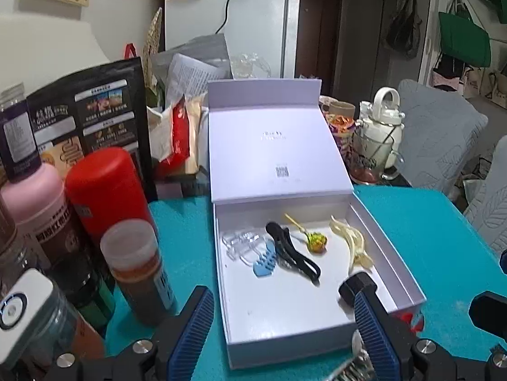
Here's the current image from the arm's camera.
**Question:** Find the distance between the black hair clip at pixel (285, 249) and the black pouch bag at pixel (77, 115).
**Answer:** 36.1 cm

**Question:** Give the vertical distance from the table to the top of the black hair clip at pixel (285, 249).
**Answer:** 2.7 cm

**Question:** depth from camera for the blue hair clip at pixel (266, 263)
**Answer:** 37.2 cm

